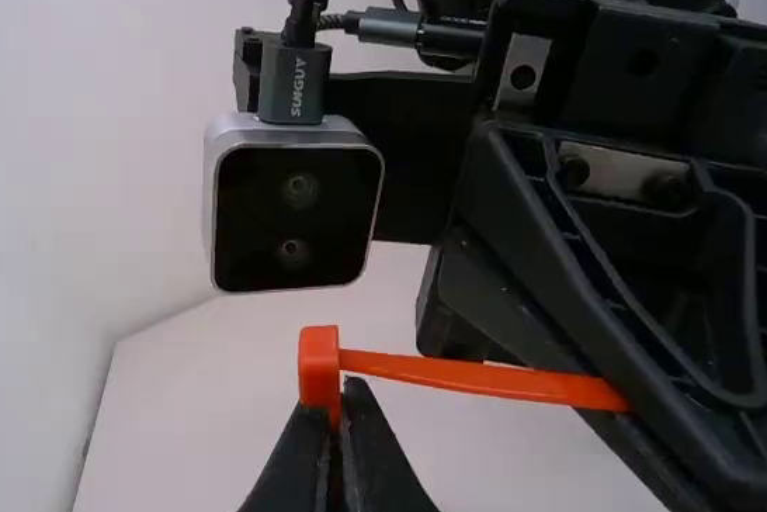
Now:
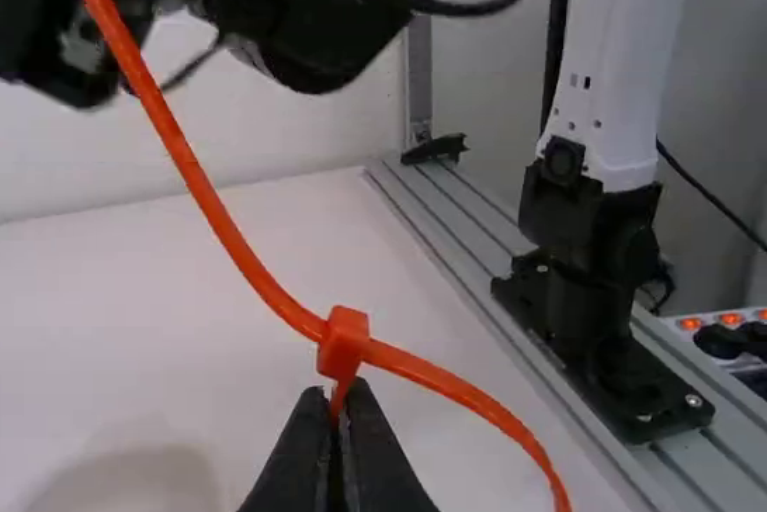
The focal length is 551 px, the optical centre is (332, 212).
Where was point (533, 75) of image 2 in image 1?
hidden
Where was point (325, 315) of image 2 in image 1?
hidden
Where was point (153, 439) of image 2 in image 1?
hidden
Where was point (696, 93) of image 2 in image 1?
out of view
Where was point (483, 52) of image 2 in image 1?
hidden
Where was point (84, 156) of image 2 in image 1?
hidden
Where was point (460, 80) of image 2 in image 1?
hidden
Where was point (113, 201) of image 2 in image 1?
hidden
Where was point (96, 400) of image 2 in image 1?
hidden
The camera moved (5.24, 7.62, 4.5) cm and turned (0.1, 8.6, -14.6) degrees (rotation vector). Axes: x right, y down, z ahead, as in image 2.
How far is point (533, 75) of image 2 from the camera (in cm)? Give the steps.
Same point in image 1: hidden, so can't triangulate
Depth ~ 90.9 cm
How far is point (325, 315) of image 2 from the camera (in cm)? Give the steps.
Same point in image 1: hidden, so can't triangulate
Depth ~ 57.0 cm
